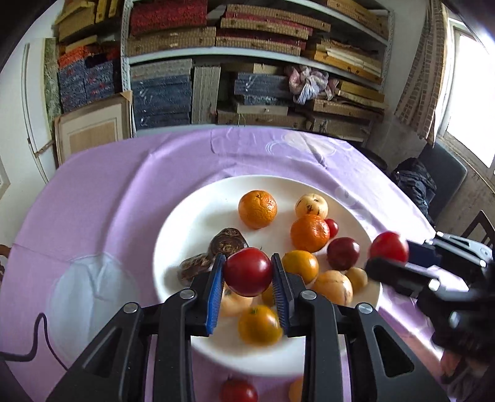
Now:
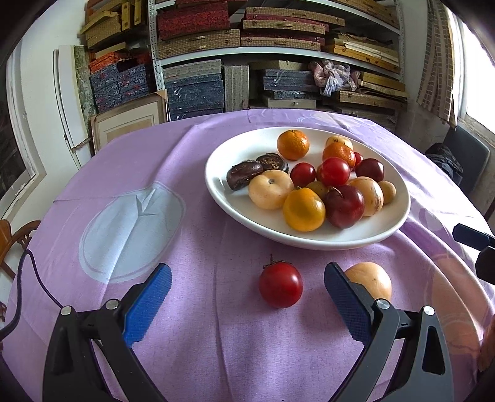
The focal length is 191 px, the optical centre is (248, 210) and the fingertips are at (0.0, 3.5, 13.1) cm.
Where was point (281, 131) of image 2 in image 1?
[245, 188]
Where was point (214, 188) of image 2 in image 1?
[162, 289]
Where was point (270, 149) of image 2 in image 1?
[230, 209]
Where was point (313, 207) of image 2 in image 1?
[269, 332]
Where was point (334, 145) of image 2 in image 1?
[306, 220]
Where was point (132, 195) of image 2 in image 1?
[83, 265]
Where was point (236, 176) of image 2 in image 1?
[186, 278]
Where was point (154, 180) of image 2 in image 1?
[104, 247]
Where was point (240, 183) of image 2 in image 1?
[192, 280]
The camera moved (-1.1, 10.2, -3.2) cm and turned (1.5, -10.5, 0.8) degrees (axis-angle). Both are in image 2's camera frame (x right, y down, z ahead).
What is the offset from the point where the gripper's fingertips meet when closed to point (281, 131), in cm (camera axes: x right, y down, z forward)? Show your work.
In image 1: (245, 188)
Lens distortion: too large to triangulate
Depth by eye ≈ 30.6 cm
Right of the camera ≈ 5.7 cm
Down from the camera ≈ -13.7 cm
Offset = (right, down, depth) - fingertips = (5.7, -13.7, 30.6) - (0.0, 3.5, 13.1) = (5.7, -17.2, 17.5) cm
Between the fingers? no
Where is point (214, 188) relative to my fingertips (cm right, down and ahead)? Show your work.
In image 1: (162, 289)
Lens distortion: too large to triangulate
Depth by eye ≈ 18.4 cm
Right of the camera = (x - centre x) * depth / focal length = (214 - 248) * 18.4 / 191 = -3.3 cm
Down from the camera = (y - centre y) * depth / focal length = (188 - 210) * 18.4 / 191 = -2.1 cm
Offset = (right, down, depth) - fingertips = (-3.3, -2.1, 18.4) - (0.0, 3.5, 13.1) = (-3.3, -5.6, 5.3) cm
Between the fingers? no
